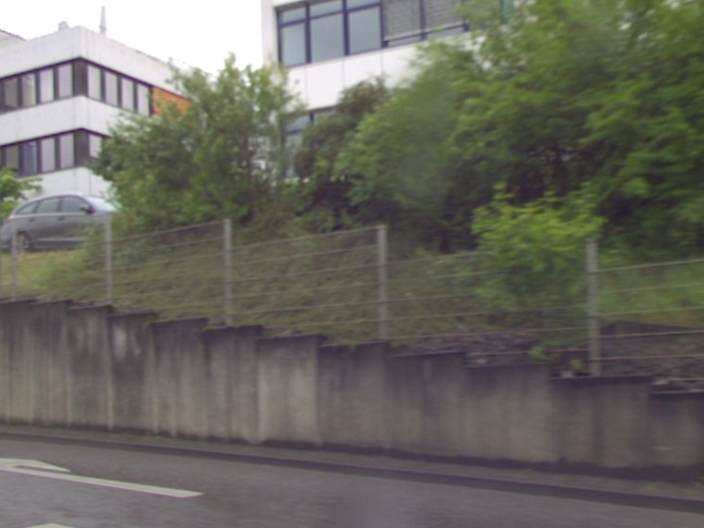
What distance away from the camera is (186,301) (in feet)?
44.8

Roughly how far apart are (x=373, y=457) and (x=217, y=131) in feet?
26.2

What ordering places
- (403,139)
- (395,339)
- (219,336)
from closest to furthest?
(395,339) < (219,336) < (403,139)

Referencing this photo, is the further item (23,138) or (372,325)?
(23,138)

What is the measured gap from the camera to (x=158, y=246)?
1656cm

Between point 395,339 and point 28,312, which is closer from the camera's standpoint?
point 395,339

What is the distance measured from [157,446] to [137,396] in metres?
1.31

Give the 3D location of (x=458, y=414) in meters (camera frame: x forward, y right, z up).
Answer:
(9.96, 1.07, -1.49)

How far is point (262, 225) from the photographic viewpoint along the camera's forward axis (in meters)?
15.7

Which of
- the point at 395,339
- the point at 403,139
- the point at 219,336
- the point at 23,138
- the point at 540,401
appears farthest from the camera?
the point at 23,138

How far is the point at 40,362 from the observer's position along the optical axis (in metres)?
14.9

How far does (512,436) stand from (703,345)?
77.1 inches

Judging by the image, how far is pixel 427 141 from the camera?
13.2 m

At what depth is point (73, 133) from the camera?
1782 inches

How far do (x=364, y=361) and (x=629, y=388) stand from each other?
3034mm

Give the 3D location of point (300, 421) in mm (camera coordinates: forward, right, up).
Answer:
(11385, -596, -1775)

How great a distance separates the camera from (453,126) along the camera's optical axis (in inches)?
507

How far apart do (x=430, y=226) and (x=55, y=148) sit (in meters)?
36.0

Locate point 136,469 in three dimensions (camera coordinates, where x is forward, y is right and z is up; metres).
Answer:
(10.86, -2.38, -2.22)

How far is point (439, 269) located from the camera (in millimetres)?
12533

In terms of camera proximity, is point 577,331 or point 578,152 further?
point 578,152

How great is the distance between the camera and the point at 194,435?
12545 mm

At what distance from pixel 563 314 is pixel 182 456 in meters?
4.93
